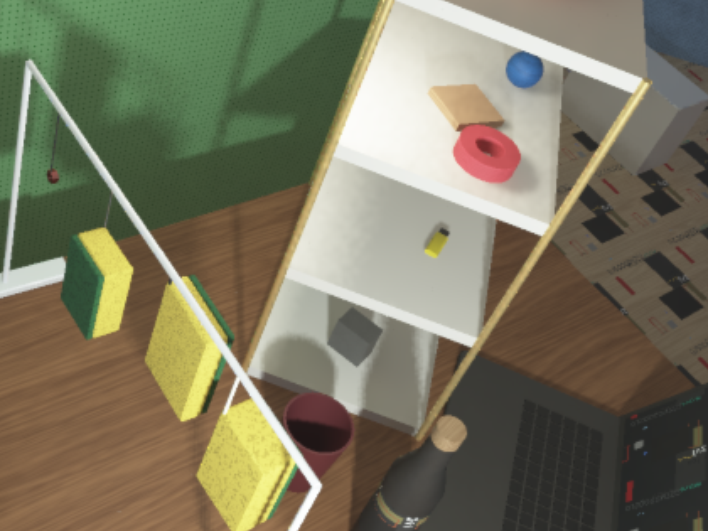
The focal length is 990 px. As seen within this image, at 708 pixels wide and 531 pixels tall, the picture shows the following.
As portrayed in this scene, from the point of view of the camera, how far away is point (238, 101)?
1.593 meters

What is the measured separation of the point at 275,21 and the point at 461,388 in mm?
630

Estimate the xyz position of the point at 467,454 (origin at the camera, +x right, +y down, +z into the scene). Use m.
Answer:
(0.138, 0.230, 1.218)

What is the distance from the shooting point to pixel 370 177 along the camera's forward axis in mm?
1225

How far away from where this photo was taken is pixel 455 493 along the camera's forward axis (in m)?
1.173

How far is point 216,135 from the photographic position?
1622 mm

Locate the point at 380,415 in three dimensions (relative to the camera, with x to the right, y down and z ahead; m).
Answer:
(0.031, 0.182, 1.212)

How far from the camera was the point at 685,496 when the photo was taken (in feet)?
3.804

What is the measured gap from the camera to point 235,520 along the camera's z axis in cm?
85.1

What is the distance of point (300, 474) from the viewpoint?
3.549 feet

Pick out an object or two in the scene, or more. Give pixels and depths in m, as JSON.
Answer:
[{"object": "tile", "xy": [466, 107], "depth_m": 1.049}, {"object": "laptop", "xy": [612, 513], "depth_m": 1.226}, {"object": "ball", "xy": [525, 69], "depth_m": 1.098}]

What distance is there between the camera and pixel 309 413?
3.655ft

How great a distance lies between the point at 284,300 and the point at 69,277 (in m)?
0.408

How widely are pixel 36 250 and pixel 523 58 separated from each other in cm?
84.0
